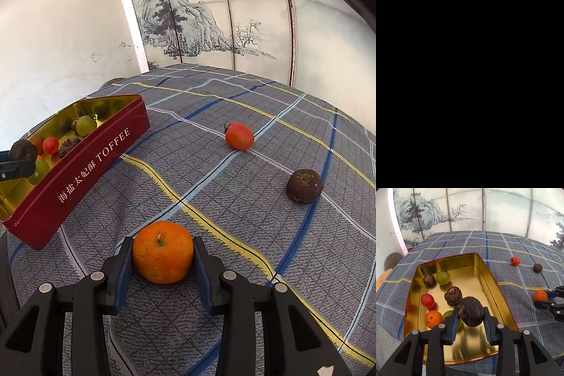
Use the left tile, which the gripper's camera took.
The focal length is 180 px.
How far are the dark brown fruit near (304, 186) and the orange mandarin near (162, 251) from each other? In inches, please. No need to be exact. Digits only.
5

